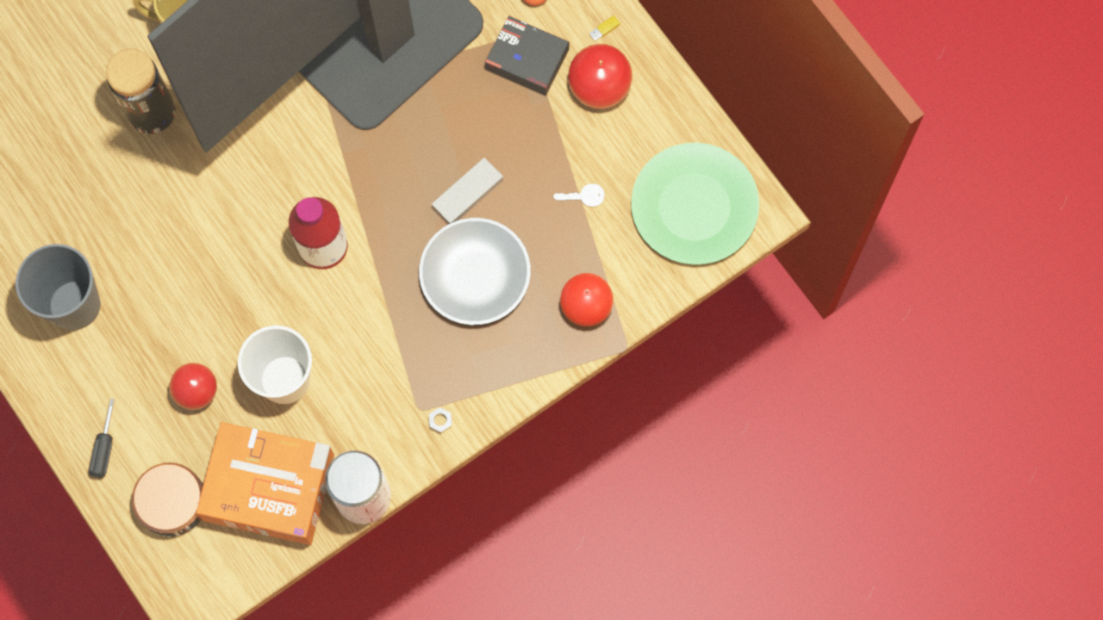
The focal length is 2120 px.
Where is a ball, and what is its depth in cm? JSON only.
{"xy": [193, 386], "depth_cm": 250.8}
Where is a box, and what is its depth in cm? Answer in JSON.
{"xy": [526, 55], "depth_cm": 264.4}
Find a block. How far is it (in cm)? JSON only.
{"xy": [467, 192], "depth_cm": 260.8}
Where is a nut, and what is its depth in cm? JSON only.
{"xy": [438, 413], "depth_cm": 254.3}
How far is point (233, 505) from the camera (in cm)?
246.9
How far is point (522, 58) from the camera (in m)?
2.64
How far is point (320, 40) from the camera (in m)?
2.53
